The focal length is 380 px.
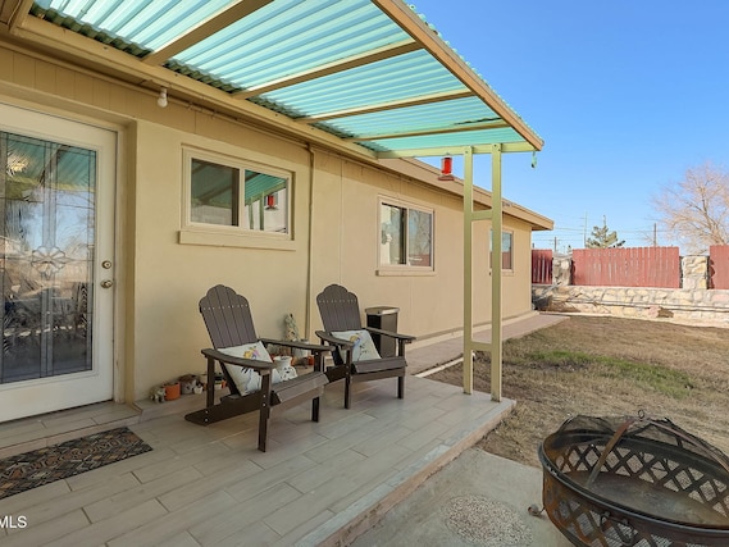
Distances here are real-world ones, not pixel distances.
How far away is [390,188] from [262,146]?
242 centimetres

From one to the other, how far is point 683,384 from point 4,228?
7.01 meters

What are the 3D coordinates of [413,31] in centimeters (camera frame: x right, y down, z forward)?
(27, -136, 214)

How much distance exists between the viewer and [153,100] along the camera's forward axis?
315cm

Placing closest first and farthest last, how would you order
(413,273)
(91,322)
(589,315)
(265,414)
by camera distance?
1. (265,414)
2. (91,322)
3. (413,273)
4. (589,315)

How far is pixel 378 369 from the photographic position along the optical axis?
11.5 feet

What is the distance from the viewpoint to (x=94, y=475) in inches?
84.2

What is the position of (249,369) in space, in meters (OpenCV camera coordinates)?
(-0.86, 0.72, 2.79)

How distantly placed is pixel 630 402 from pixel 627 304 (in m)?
11.1

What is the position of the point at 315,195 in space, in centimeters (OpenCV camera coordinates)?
(-61, -96, 462)

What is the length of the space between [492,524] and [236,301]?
97.1 inches

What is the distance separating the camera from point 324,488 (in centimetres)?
215

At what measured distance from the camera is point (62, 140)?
9.26 ft

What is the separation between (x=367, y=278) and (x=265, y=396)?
3.11 meters

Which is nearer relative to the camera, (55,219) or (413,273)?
(55,219)

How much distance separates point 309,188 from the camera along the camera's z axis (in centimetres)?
456

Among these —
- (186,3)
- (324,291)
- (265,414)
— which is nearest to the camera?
(186,3)

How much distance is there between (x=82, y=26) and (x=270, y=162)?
197 cm

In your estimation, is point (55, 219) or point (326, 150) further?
point (326, 150)

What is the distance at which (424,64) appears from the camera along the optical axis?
2.58 metres

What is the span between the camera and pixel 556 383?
4685 mm

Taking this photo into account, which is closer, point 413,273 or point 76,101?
point 76,101

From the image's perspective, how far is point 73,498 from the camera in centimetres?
192
